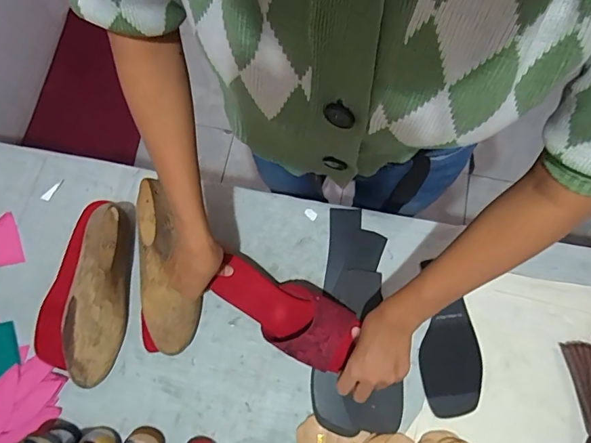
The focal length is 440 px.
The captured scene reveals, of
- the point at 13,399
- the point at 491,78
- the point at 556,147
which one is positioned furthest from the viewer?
the point at 13,399

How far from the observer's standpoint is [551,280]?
614 millimetres

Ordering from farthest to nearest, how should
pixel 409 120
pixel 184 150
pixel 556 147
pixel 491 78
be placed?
1. pixel 184 150
2. pixel 556 147
3. pixel 409 120
4. pixel 491 78

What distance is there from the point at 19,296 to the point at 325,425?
46.8 centimetres

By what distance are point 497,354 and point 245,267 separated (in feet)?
1.184

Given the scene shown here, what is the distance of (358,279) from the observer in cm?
62.0

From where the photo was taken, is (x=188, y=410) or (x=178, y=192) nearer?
(x=178, y=192)

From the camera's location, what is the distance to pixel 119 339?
1.959 feet

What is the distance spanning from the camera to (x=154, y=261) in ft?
1.797

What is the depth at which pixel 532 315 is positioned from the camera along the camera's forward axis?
60.7 cm

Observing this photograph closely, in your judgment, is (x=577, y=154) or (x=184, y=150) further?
(x=184, y=150)

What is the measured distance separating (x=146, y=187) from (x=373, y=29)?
16.65 inches

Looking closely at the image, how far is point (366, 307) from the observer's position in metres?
0.612

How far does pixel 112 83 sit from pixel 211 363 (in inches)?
47.04

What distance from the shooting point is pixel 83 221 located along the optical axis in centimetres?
61.6

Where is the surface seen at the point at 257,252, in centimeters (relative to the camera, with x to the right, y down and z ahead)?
(-5.6, 4.6, 63.9)

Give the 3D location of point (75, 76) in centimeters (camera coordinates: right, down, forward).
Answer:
(-74.7, -49.3, 146.7)

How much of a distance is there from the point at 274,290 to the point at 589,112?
411 millimetres

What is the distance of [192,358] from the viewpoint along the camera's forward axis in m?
0.606

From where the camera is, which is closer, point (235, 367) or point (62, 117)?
point (235, 367)

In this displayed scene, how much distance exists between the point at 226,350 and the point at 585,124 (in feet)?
1.603

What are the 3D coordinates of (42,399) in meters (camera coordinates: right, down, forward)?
(-0.337, 0.237, 0.574)

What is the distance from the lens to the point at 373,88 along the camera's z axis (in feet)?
0.877
